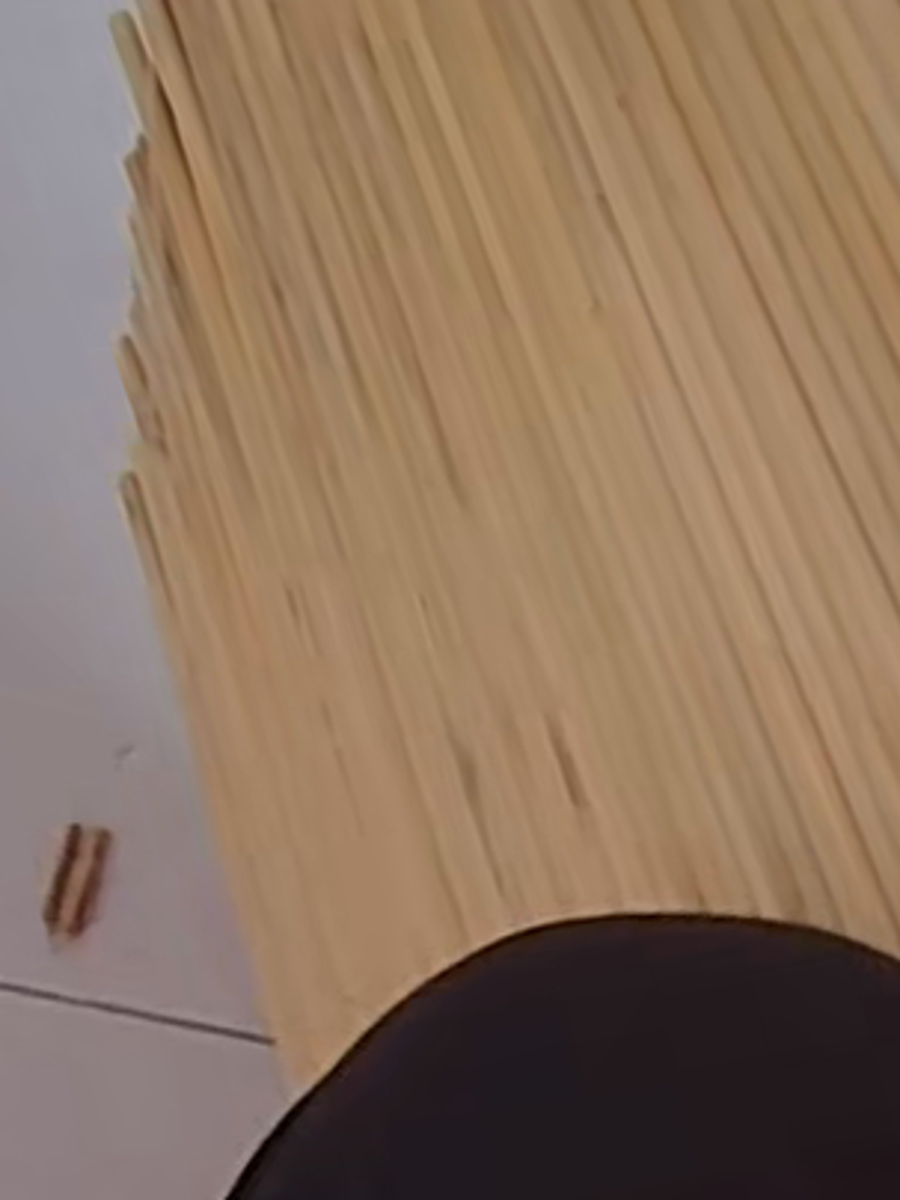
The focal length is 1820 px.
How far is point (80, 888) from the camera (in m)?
0.64
